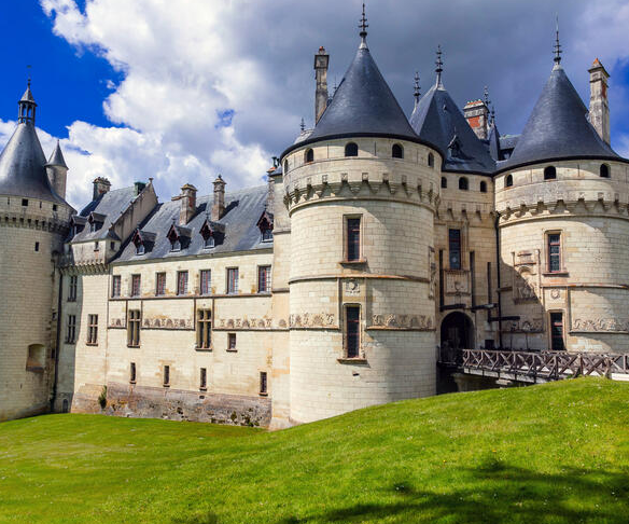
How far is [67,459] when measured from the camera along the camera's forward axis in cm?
2405

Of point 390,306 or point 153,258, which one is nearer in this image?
point 390,306

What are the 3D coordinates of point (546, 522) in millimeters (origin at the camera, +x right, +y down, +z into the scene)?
(3526, 3952, 8374)

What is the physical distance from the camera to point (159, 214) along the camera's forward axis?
43928mm

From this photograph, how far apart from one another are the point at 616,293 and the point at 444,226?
27.9ft

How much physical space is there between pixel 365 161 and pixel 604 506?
56.0ft

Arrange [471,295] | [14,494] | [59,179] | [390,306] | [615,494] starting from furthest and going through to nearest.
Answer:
[59,179] → [471,295] → [390,306] → [14,494] → [615,494]

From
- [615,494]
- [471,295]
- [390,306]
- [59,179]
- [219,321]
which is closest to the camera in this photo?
[615,494]

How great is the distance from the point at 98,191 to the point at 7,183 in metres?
8.03

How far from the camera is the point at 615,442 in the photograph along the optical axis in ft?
36.9

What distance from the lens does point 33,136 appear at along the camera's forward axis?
1773 inches

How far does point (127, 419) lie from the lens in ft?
119

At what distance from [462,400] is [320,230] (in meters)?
9.87

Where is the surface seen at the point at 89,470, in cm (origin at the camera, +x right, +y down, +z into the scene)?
(-836, 776, 2048)

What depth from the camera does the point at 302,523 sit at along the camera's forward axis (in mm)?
9973

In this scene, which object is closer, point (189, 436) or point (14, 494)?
point (14, 494)

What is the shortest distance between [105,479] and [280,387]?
11417 mm

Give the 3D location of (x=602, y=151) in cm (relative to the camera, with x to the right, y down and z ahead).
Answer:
(1376, -527, 2639)

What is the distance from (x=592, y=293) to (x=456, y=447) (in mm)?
16333

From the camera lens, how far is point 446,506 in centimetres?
950

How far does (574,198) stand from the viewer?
25895mm

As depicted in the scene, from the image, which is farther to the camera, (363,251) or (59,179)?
(59,179)

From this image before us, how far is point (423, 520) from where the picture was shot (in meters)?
9.07
